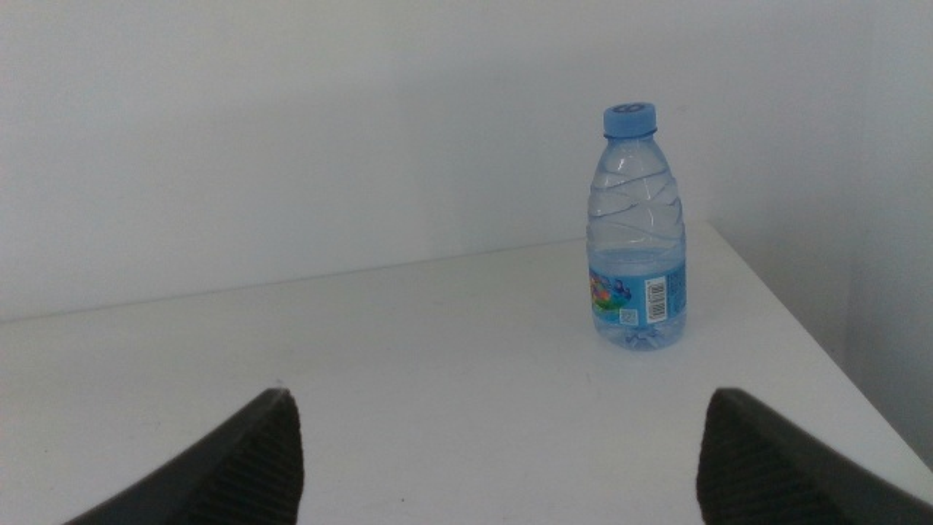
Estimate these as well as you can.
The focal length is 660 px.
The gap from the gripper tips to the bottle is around 12.5 in.
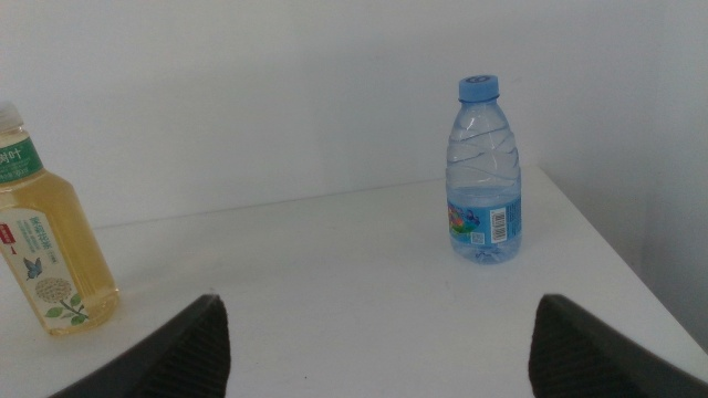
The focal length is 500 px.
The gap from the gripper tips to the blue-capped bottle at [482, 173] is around 12.4 in.
